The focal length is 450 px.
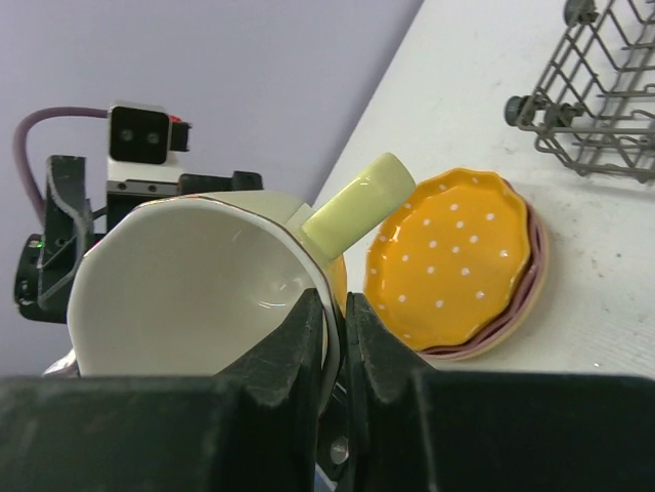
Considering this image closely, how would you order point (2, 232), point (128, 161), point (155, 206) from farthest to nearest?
point (2, 232) → point (128, 161) → point (155, 206)

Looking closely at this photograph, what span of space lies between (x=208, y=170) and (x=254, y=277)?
0.614m

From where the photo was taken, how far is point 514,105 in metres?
0.419

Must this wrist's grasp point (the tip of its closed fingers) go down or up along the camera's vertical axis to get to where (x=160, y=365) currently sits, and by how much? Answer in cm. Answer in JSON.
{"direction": "down", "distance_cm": 2.2}

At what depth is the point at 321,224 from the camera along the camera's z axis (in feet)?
0.436

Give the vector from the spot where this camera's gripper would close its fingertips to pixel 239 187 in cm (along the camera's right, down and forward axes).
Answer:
(-6.7, -6.2, 18.2)

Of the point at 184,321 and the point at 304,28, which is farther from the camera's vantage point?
the point at 304,28

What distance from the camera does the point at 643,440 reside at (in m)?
0.030

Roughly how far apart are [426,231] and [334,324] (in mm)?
384

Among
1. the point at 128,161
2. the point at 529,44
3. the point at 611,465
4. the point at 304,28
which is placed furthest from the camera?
the point at 304,28

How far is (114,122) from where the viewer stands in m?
0.322

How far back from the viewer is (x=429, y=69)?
72.8 centimetres

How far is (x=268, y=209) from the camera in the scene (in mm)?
138

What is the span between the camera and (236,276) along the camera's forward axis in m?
0.160

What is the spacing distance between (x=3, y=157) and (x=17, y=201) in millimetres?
60

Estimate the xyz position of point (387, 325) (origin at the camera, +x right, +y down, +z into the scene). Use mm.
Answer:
(64, 84, 469)

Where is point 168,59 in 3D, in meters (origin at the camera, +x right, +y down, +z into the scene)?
(-0.238, -0.278, 0.669)

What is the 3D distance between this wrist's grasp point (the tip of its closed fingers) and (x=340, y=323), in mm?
23

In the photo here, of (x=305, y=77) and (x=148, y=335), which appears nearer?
(x=148, y=335)

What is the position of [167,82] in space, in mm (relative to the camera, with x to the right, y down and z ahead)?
(-242, -247, 676)

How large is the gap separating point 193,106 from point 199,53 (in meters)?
0.079

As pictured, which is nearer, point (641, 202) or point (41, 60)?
point (641, 202)

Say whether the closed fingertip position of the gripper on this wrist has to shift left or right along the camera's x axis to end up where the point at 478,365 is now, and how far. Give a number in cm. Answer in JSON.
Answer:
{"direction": "right", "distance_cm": 14.6}

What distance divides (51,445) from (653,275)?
1.393 feet

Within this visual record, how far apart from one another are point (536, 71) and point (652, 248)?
0.288m

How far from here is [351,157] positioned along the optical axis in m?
0.794

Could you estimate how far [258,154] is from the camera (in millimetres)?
770
